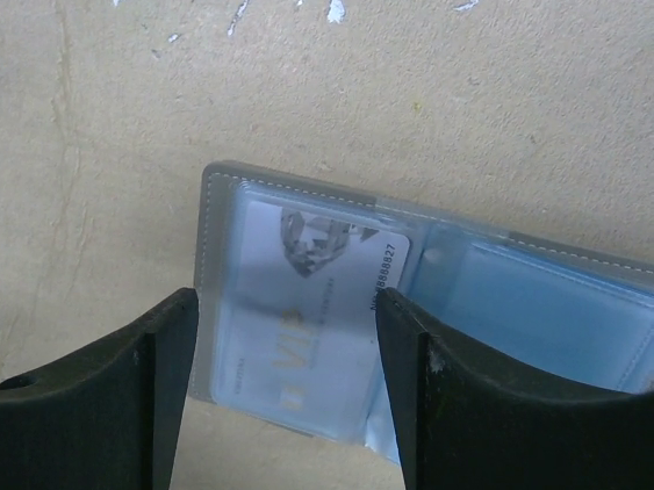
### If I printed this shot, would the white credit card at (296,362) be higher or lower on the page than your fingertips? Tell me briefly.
In the shot, the white credit card at (296,362) appears lower than the fingertips.

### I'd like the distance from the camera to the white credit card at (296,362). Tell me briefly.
169 mm, roughly.

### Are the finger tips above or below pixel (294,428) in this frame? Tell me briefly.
The finger tips appear above pixel (294,428) in the frame.

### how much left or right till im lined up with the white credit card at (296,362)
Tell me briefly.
4 mm to the right, approximately.

